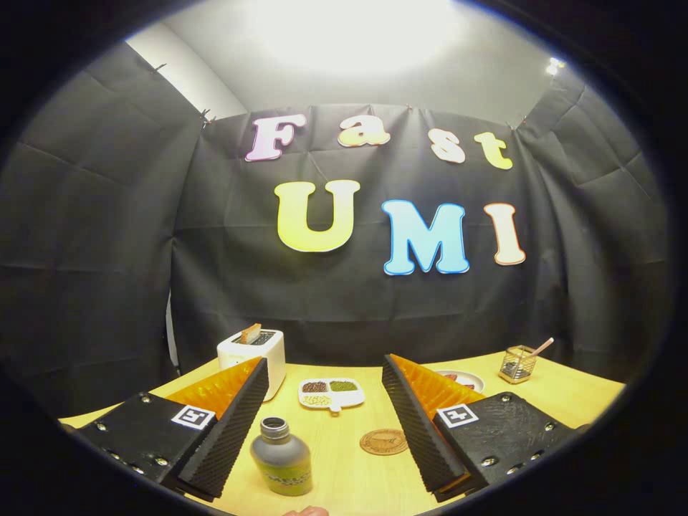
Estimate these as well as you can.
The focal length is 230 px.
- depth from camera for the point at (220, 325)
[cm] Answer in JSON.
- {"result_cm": 73.9}
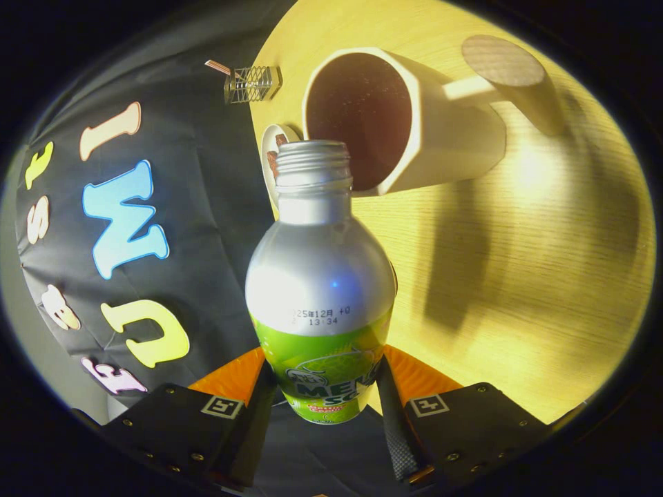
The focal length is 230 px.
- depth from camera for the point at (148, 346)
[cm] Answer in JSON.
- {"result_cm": 52.2}
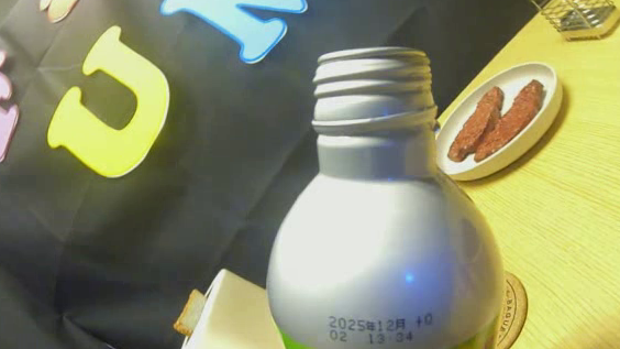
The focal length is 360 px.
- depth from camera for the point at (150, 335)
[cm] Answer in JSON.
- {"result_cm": 77.0}
